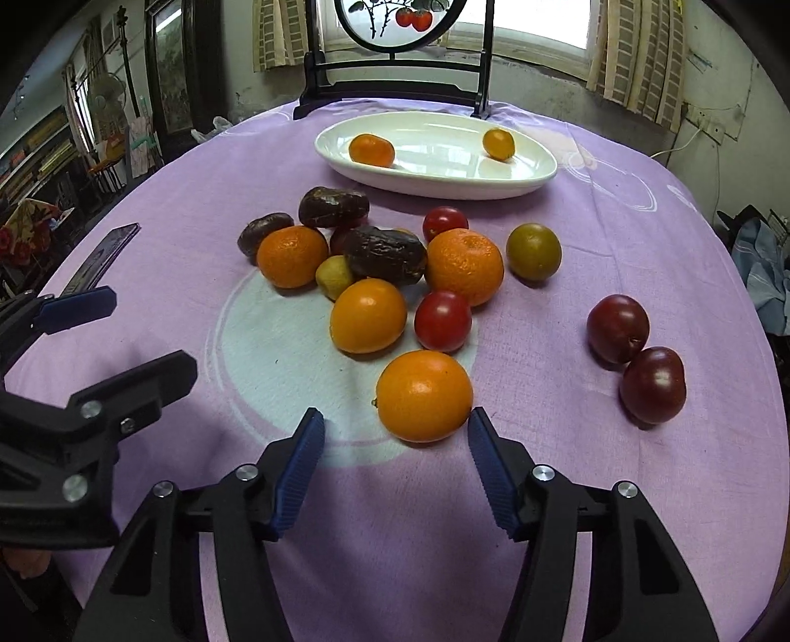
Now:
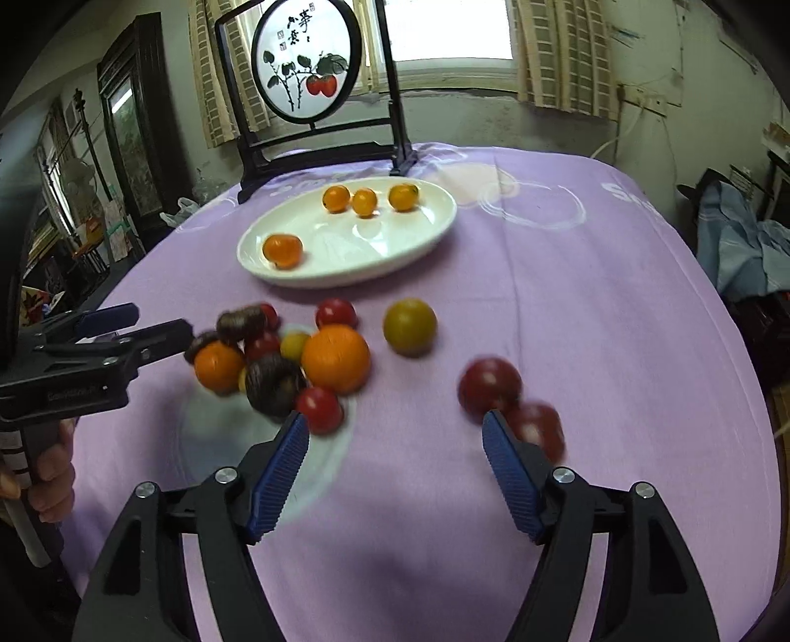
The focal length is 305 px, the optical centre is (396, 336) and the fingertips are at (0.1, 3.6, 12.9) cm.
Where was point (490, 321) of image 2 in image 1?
[594, 270]
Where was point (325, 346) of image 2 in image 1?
[461, 246]
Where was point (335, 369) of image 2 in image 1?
[474, 273]
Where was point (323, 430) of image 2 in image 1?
[452, 344]
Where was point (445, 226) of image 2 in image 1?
[550, 171]
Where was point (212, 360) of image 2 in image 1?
[289, 242]
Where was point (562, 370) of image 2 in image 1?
[657, 331]
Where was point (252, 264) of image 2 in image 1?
[336, 157]
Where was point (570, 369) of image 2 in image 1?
[663, 333]
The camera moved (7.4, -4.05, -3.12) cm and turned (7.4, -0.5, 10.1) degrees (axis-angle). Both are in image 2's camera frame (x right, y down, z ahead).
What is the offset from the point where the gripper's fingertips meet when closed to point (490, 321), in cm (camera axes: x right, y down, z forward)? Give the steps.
Match in image 1: (594, 270)
Lens distortion: too large to triangulate
Depth ~ 23.3 cm
Right of the camera ~ 7.4 cm
Down from the camera ~ -1.2 cm
From the fingertips = (right, down, depth) - fingertips = (7.4, -1.2, 23.3) - (0.1, 3.6, 12.9) = (7.3, -4.8, 10.4) cm
Between the fingers? no
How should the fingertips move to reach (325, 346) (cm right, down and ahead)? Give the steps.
Match in image 1: (461, 246)
Lens distortion: small
Corrected for the turn = (461, 246) rotated by (-7.4, 0.5, -10.1) degrees = (449, 277)
Parallax in x = 449 - 325 = 124 px
Pixels from centre = 449 - 396 = 53 px
Depth = (focal length * move right - pixels from centre * move ahead) / parallax = (305 * 7.4 - 53 * (-3.12)) / 124 = (2257 - (-165.36)) / 124 = 2422.36 / 124 = 19.5 cm
Right of the camera = (x - centre x) * depth / focal length = (325 - 396) * 19.5 / 305 = -4.5 cm
Down from the camera = (y - centre y) * depth / focal length = (346 - 336) * 19.5 / 305 = 0.6 cm
From the fingertips = (right, down, depth) - fingertips = (-4.5, 0.6, 19.5) - (0.1, 3.6, 12.9) = (-4.6, -3.0, 6.6) cm
Between the fingers? no
